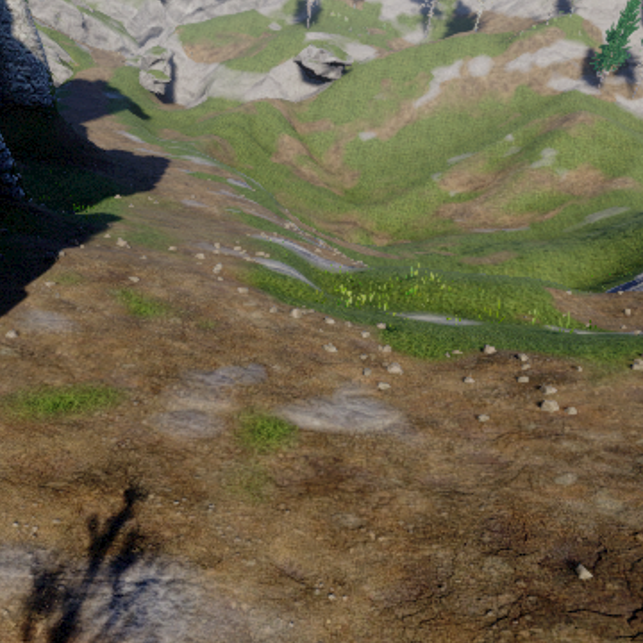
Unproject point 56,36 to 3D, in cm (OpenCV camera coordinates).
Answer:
(-3314, -3478, 7565)

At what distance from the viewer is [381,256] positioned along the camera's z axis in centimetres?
3992

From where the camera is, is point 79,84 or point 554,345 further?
point 79,84

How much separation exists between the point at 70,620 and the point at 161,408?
4.14 meters

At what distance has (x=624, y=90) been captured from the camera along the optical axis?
245ft

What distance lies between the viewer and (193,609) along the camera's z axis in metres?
5.70

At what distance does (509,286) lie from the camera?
20848 mm

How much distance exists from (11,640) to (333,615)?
10.6 feet

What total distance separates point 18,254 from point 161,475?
358 inches

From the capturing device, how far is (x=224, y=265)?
17468mm

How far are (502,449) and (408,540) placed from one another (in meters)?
2.76

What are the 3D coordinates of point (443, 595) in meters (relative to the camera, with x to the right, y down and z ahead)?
(1.36, 3.05, 6.03)

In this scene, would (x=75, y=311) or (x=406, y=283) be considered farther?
(x=406, y=283)

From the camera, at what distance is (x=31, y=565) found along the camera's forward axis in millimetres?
5810

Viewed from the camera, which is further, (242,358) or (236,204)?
(236,204)

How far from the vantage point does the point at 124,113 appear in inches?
2309

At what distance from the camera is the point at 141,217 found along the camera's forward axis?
24.2 metres

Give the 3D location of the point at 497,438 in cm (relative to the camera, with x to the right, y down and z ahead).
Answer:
(286, 194, 925)

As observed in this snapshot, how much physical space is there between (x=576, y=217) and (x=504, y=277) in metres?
34.9

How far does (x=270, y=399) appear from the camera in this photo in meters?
9.99

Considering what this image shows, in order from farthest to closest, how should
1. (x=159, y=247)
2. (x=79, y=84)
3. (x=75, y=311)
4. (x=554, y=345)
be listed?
(x=79, y=84) → (x=159, y=247) → (x=554, y=345) → (x=75, y=311)

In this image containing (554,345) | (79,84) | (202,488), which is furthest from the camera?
(79,84)

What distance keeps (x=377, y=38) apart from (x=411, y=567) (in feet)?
294
